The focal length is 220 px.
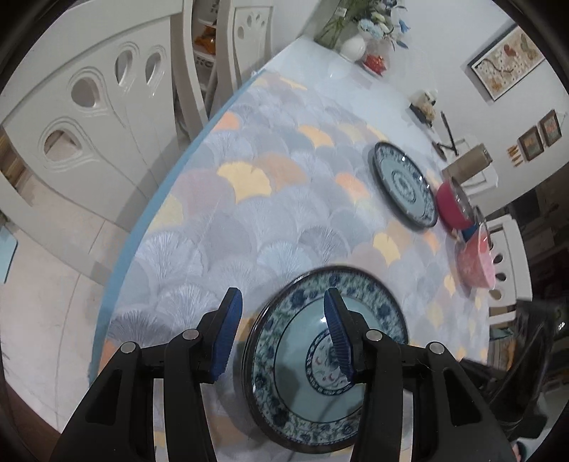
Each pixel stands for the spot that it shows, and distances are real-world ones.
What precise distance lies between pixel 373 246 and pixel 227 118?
230 mm

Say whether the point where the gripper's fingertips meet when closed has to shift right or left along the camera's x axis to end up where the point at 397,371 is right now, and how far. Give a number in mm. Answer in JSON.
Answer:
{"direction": "right", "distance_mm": 39}

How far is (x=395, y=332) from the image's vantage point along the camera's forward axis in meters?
0.186

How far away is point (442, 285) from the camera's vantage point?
0.955ft

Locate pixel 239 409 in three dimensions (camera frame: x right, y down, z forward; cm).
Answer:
(-3.2, 13.2, 12.7)

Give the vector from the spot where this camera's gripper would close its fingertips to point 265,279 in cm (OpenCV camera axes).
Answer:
(-1.3, 0.0, 4.7)

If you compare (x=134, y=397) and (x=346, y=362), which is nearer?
(x=134, y=397)

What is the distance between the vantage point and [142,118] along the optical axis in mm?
227

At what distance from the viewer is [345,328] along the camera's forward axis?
0.084 metres

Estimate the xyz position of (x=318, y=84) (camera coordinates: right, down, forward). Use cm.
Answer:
(8.3, -33.9, 39.5)

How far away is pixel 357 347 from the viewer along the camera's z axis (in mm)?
73

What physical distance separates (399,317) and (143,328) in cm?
23.1

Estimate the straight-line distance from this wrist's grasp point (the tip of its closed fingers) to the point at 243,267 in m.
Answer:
0.054

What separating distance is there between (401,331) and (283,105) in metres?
0.330

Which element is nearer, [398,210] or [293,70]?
[398,210]

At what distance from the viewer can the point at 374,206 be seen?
27.4 cm

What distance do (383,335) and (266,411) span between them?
0.111m

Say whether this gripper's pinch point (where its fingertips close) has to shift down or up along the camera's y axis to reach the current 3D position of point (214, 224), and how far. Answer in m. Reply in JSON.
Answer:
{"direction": "up", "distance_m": 0.045}

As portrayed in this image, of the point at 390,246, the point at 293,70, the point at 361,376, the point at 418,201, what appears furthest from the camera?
the point at 293,70

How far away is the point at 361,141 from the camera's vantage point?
0.331m

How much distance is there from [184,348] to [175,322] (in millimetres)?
83

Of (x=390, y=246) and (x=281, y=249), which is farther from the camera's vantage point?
(x=390, y=246)

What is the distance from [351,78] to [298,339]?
71.8cm

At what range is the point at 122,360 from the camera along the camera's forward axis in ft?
0.178

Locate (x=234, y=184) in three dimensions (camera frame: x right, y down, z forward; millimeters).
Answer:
(-44, -48, 198)

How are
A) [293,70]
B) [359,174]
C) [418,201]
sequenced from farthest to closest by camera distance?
[293,70] > [418,201] > [359,174]

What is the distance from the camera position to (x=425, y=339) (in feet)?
0.758
